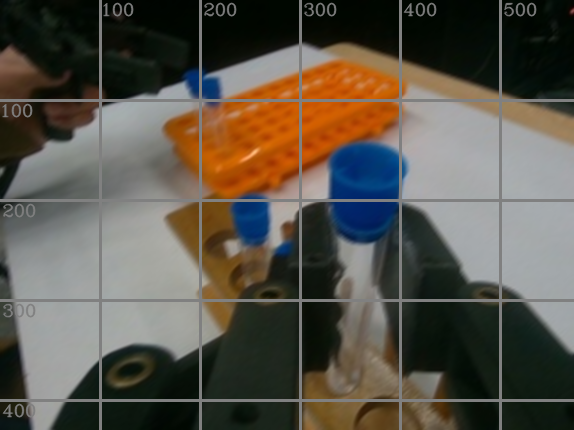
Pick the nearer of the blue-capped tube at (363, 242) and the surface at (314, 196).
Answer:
blue-capped tube at (363, 242)
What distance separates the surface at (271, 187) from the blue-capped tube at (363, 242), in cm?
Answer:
31.0
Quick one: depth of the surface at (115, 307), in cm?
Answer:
29.9
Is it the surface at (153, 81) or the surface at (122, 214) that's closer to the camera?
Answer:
surface at (153, 81)
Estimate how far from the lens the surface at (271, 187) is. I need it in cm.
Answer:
38.5
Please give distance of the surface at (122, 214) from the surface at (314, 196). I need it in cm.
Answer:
18.4
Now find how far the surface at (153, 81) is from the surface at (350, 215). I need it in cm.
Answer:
26.9
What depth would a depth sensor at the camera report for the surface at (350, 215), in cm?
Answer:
7.4
